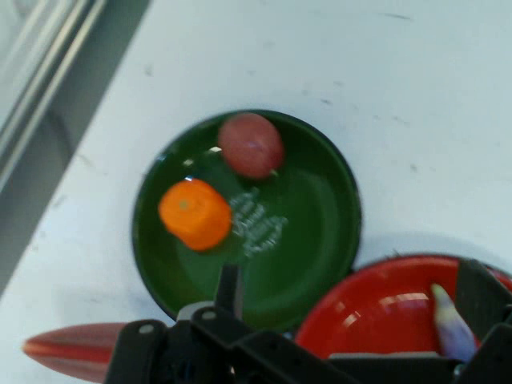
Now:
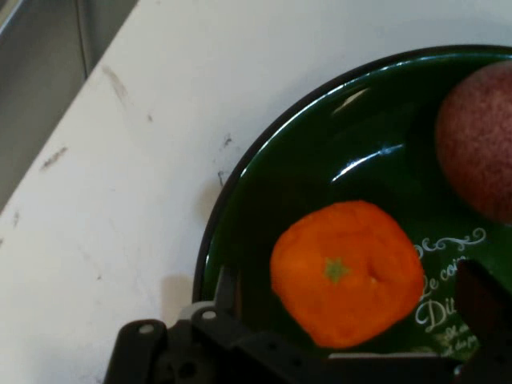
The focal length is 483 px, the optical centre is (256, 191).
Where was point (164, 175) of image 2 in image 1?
[116, 198]
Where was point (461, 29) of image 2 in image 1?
[241, 108]
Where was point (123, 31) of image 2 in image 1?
[89, 137]
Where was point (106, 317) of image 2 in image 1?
[94, 270]
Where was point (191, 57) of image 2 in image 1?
[123, 142]
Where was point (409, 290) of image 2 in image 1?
[212, 206]
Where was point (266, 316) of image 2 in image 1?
[169, 247]
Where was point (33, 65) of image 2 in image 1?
[37, 178]
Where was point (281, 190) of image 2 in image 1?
[168, 188]
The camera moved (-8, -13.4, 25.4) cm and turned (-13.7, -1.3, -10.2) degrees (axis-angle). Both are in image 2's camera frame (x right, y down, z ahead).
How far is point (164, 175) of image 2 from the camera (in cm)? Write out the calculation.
Match in image 1: (116, 198)
Lens distortion: small
With the camera's turn undone = (116, 198) rotated by (13.7, 1.3, 10.2) degrees = (135, 57)
Shift in y = 57 − 175 = -118 px
Pixels from centre = 57 − 191 = -134 px
Depth = (focal length × move down − pixels from centre × move ahead) ÷ shift = (483 × (-13.4) − (-134) × 25.4) ÷ (-118) = (-6472.2 − (-3403.6)) ÷ (-118) = -3068.6 ÷ (-118) = 26.0 cm
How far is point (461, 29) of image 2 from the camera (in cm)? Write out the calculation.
Match in image 1: (241, 108)
Lens distortion: small
With the camera's turn undone = (241, 108) rotated by (13.7, 1.3, 10.2) degrees = (278, -18)
Shift in x = 278 − 461 = -183 px
Pixels from centre = 278 − 256 = 22 px
Depth = (focal length × move right − pixels from centre × move ahead) ÷ shift = (483 × (-8) − 22 × 25.4) ÷ (-183) = (-3864 − 558.8) ÷ (-183) = -4422.8 ÷ (-183) = 24.2 cm
